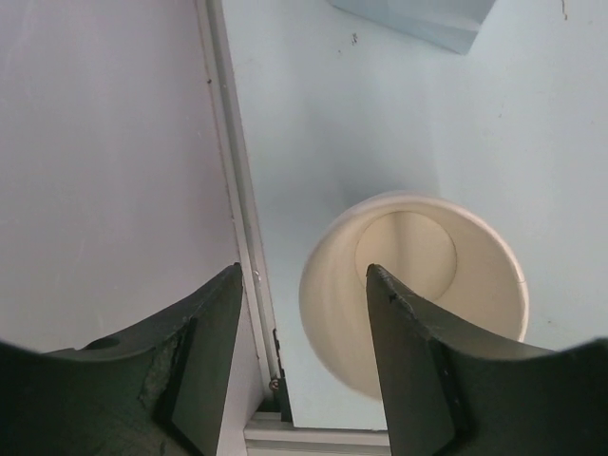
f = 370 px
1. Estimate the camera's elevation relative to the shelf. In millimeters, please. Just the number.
300
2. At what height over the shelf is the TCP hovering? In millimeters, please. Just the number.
161
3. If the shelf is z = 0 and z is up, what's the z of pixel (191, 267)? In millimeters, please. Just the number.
31
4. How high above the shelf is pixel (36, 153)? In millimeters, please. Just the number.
148
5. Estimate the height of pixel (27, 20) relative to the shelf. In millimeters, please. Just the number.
138
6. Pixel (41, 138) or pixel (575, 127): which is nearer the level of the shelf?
pixel (575, 127)
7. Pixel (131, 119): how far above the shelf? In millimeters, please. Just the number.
71
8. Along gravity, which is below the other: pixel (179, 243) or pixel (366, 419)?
pixel (366, 419)
